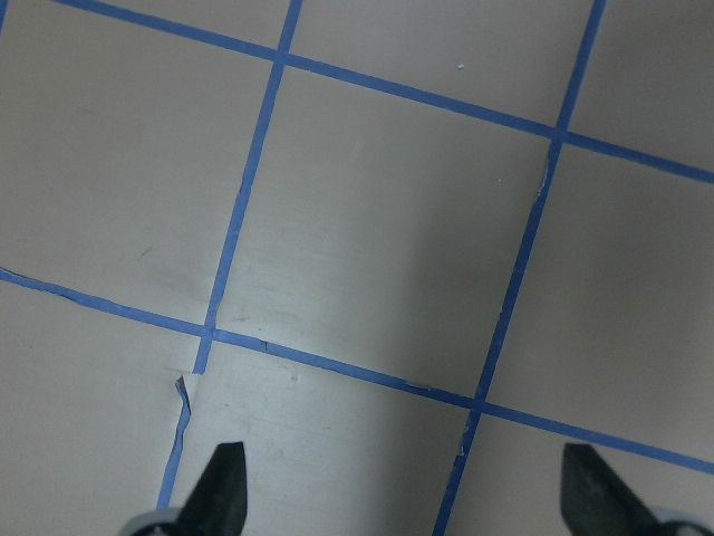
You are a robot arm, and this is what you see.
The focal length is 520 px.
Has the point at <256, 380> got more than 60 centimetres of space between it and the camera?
nope
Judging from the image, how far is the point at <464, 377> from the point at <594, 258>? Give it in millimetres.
149 millimetres
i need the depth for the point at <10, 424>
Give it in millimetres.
456 millimetres
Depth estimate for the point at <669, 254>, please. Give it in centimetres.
43.5 centimetres
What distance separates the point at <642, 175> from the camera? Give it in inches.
17.0 inches
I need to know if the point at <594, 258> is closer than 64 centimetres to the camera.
yep
